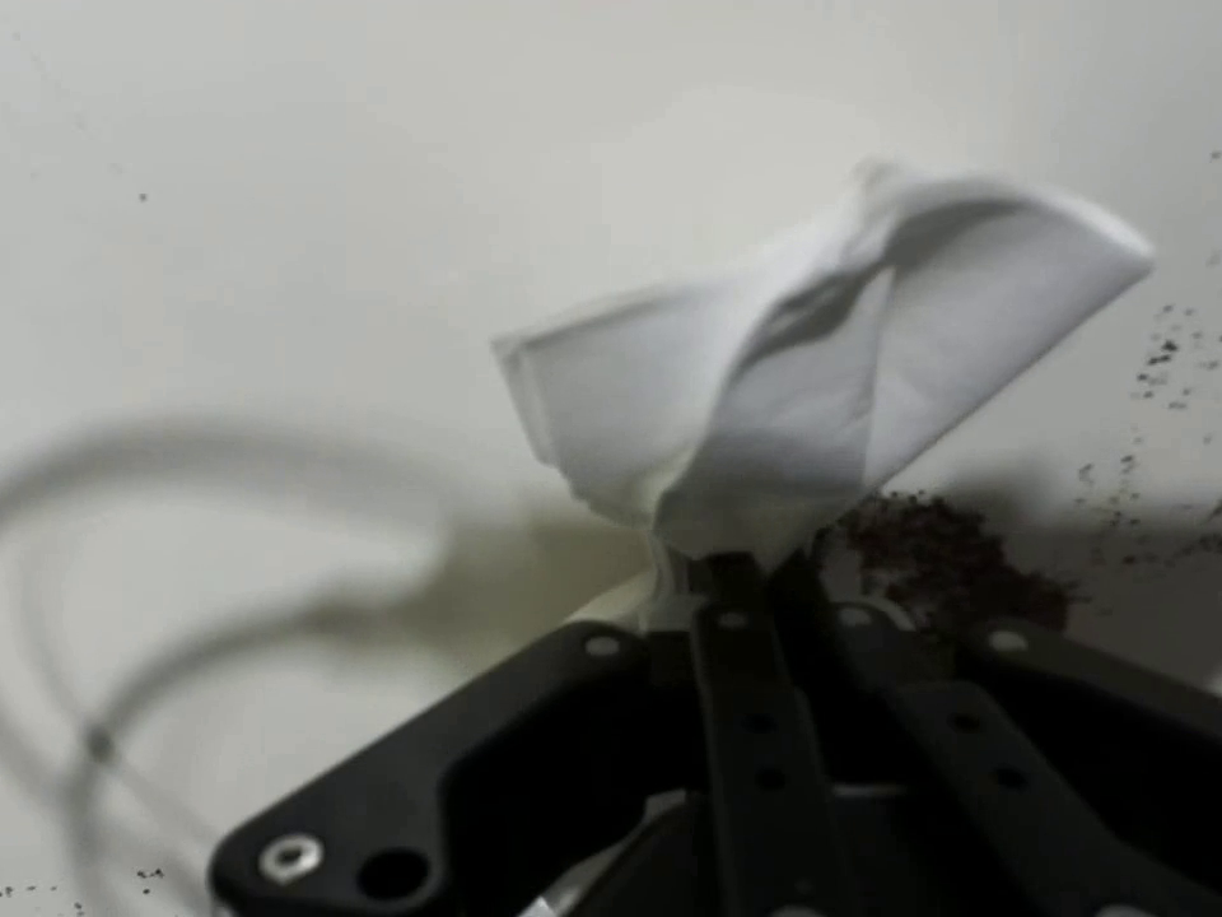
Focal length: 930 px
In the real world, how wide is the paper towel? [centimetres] 4.1 cm
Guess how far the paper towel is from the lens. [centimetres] 13.7 cm
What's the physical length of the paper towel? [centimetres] 9.2 cm
